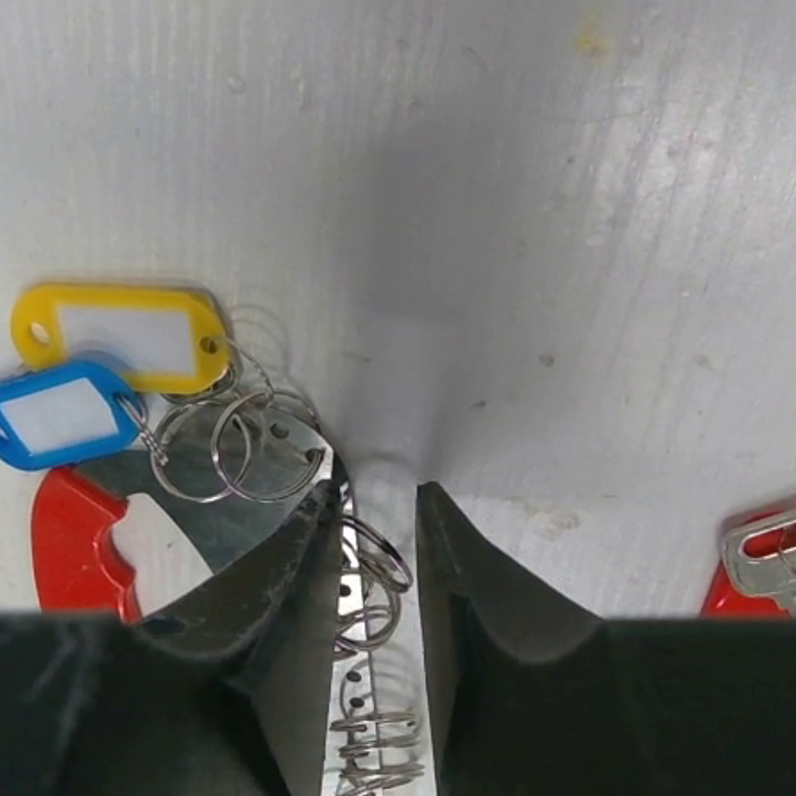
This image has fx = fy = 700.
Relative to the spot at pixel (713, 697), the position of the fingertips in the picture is higher.
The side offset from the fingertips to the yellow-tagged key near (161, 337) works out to 5cm to the left.
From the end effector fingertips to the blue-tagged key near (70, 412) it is 7cm.
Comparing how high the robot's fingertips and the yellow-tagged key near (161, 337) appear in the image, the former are lower.
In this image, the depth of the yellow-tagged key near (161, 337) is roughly 15cm.
